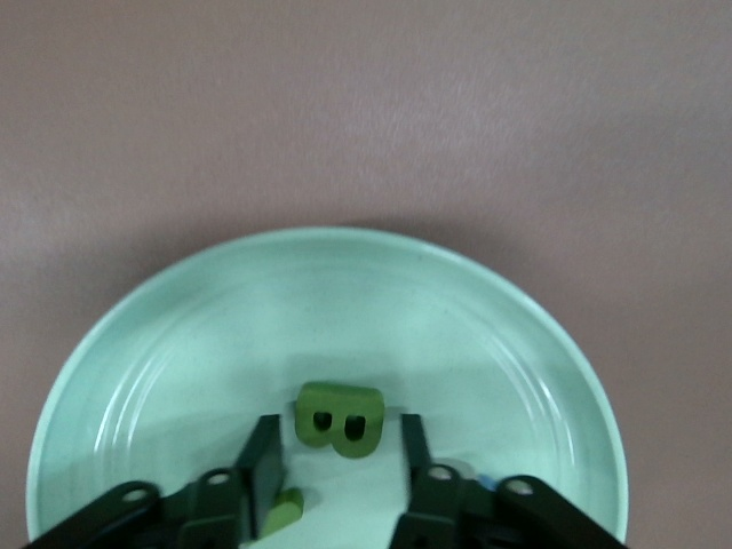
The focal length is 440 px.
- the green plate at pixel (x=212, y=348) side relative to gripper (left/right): left
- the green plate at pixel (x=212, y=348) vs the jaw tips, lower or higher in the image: higher
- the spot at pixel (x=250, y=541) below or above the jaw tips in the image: below
